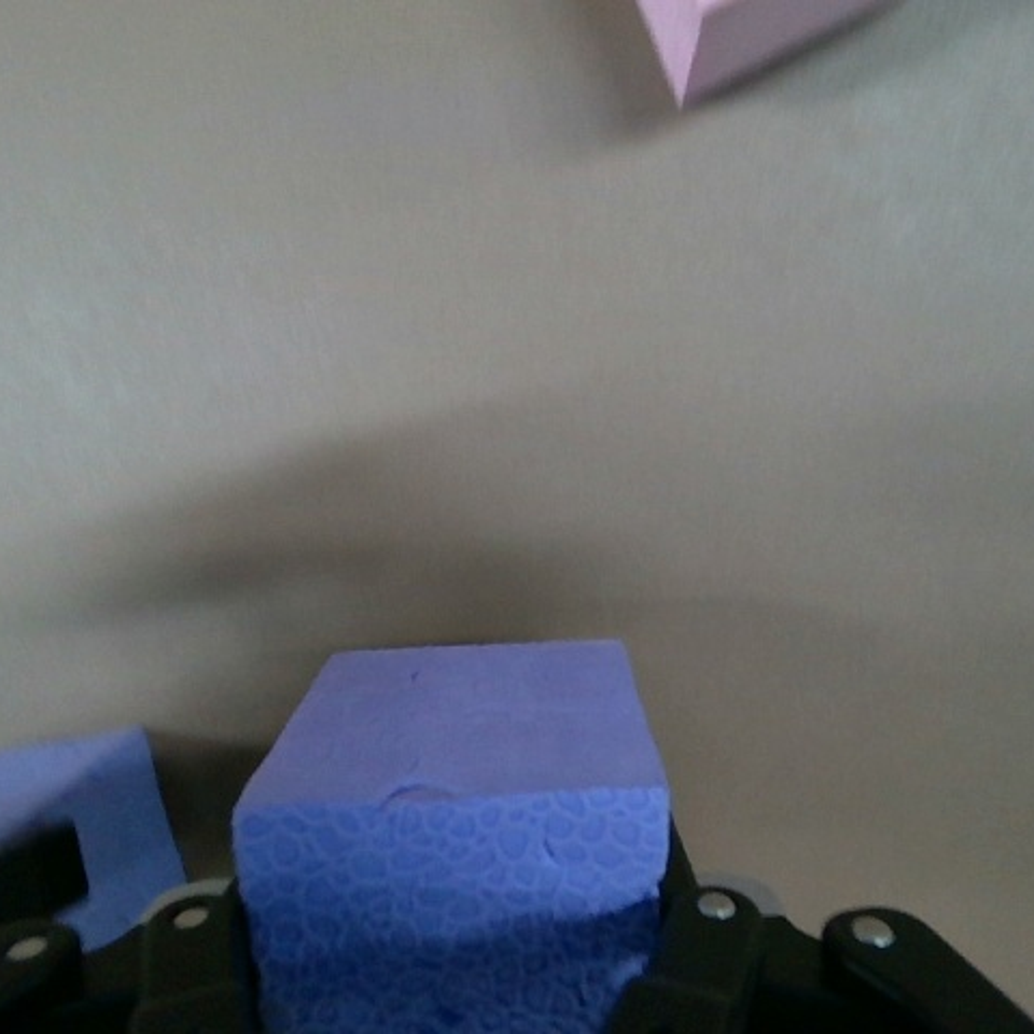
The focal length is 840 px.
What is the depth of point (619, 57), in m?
0.213
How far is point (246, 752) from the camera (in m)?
0.257
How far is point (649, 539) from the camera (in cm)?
23.6
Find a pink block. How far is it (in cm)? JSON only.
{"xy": [711, 44], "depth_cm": 19.9}
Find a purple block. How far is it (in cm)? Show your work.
Position in the image: (453, 817)
Opposite edges: (235, 844), (666, 834)
Apparent size = sqrt((666 - 235)^2 + (844 - 834)^2) = 431 px
True size: about 5.7 cm
Distance = focal length * true size / apparent size = 840 * 5.7 / 431 = 11.1 cm
